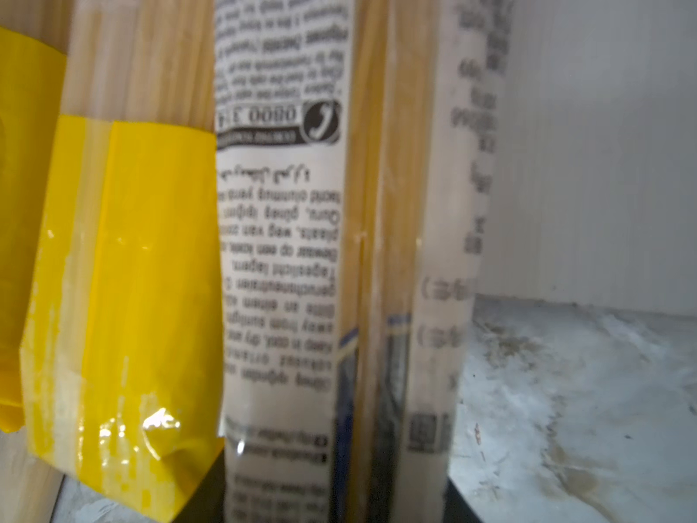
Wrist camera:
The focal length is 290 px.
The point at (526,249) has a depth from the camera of 8.6 cm.
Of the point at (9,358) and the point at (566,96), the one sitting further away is the point at (9,358).
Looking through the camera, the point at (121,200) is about 9.1 cm away.
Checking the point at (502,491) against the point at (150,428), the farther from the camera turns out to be the point at (502,491).
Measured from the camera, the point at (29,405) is 10.0 cm away.
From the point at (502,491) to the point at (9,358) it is 22.8 cm.
